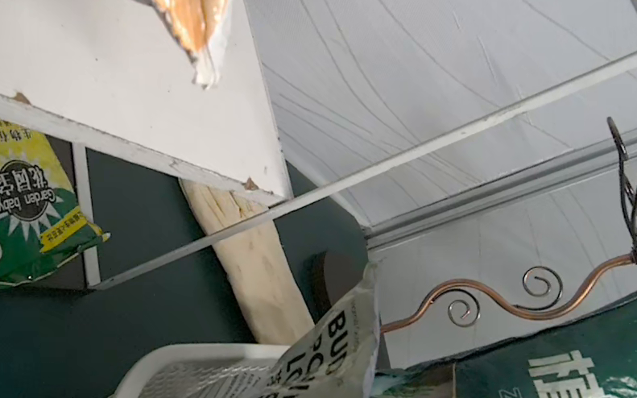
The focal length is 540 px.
Find the depth of pixel <283, 89>. Tell me briefly.
Answer: Looks like 68.1 cm.
Find the depth of pixel <221, 281>. Tell me briefly.
Answer: Looks like 50.6 cm.
Find the depth of pixel <254, 336>. Tell me briefly.
Answer: Looks like 51.5 cm.
Find the depth of pixel <443, 372>. Tell me briefly.
Answer: Looks like 37.3 cm.
Find the depth of pixel <528, 66>. Tell me briefly.
Answer: Looks like 72.4 cm.
Find the depth of pixel <114, 49>. Tell me briefly.
Answer: Looks like 19.9 cm.
Given 50 cm, is pixel <73, 325> nearer the camera than that? Return a boolean.
Answer: true
distance pixel <221, 281> and pixel <254, 336>
Tell me briefly.
Answer: Estimated: 5.9 cm.
